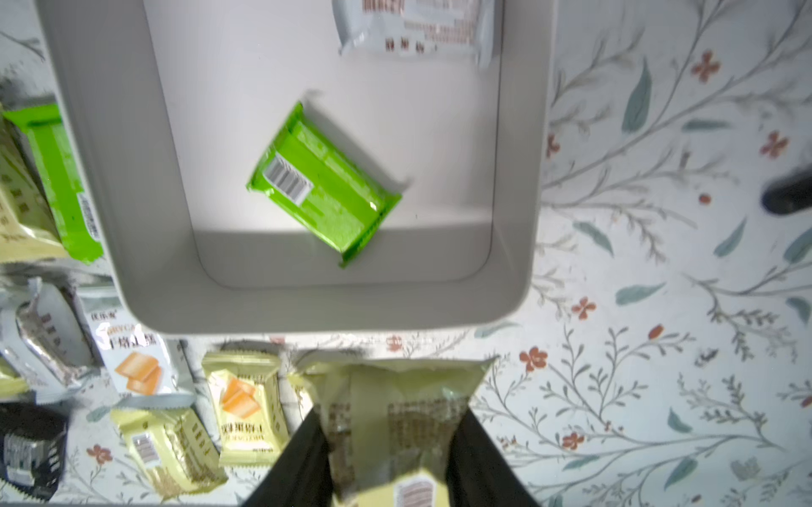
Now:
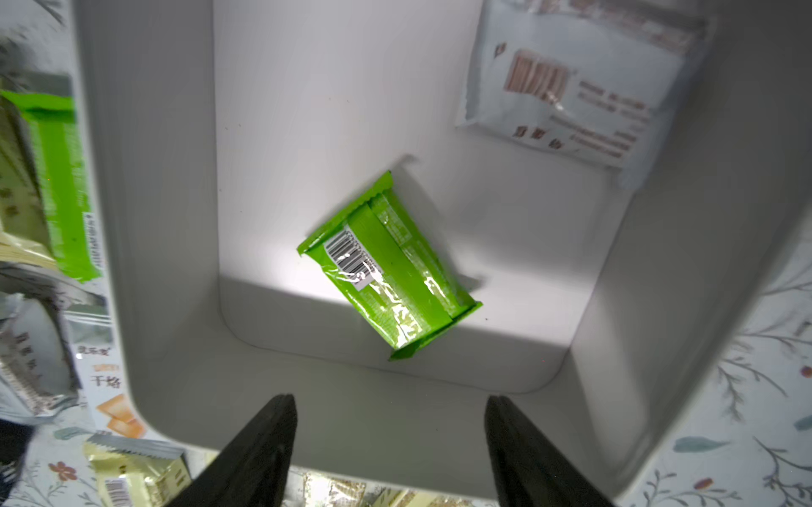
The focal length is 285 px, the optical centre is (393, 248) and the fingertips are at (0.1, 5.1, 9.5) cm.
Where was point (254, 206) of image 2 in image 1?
[208, 162]
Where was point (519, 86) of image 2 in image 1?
[371, 4]
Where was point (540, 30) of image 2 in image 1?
out of view
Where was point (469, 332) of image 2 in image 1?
[406, 232]
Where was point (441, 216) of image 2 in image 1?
[358, 137]
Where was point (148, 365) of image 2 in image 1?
[139, 285]
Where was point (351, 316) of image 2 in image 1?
[305, 240]
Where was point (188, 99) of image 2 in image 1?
[136, 79]
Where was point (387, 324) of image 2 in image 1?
[329, 231]
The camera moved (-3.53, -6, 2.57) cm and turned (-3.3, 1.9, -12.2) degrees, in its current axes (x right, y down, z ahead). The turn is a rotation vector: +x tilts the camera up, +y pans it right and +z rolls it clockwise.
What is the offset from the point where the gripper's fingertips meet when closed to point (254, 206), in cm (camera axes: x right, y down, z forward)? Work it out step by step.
Same point in image 1: (208, 162)
Lens distortion: small
With the camera's turn undone = (208, 162) rotated by (3.3, -1.9, 12.2) degrees = (215, 102)
Disparity in y = 102 - 206 = -104 px
Pixels from centre = 102 - 248 = -146 px
Depth = (focal length × move down - pixels from centre × move ahead) / disparity = (285 × (-6) - (-146) × 2.57) / (-104) = (-1710 - (-375.22)) / (-104) = -1334.78 / (-104) = 12.8 cm
Right of the camera = (x - centre x) × depth / focal length = (254 - 393) × 12.8 / 285 = -6.2 cm
Down from the camera = (y - centre y) × depth / focal length = (206 - 248) × 12.8 / 285 = -1.9 cm
Offset = (right, down, depth) - fingertips = (-6.2, -1.9, 12.8) - (0.1, 5.1, 9.5) = (-6.3, -7.0, 3.3) cm
If I closed now, would that point be between the fingertips? no
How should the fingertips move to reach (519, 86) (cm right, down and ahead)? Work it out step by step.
Same point in image 1: (371, 4)
Lens distortion: small, but non-square pixels can throw off triangulation
Estimated depth ≈ 10.1 cm
Right of the camera ≈ 4.5 cm
Down from the camera ≈ -5.4 cm
Offset = (right, down, depth) - fingertips = (4.5, -5.4, 10.1) - (0.1, 5.1, 9.5) = (4.4, -10.5, 0.6) cm
If I closed now, would that point be between the fingertips? no
